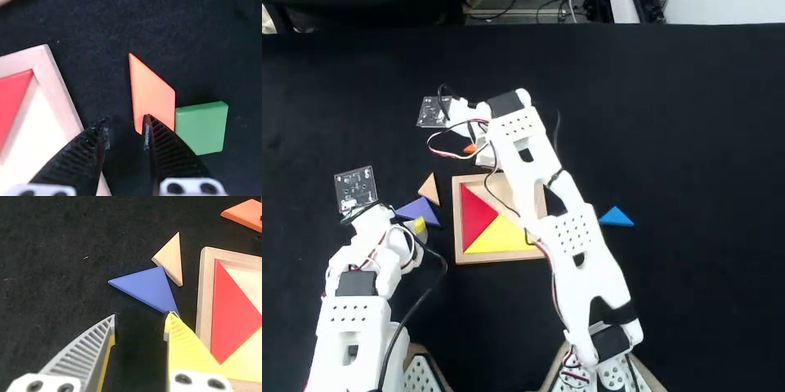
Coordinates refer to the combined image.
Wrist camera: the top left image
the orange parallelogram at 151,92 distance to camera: 0.134 m
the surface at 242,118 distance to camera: 0.161 m
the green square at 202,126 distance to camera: 0.147 m
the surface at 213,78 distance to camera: 0.141 m
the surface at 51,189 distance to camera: 0.075 m
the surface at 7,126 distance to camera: 0.120 m
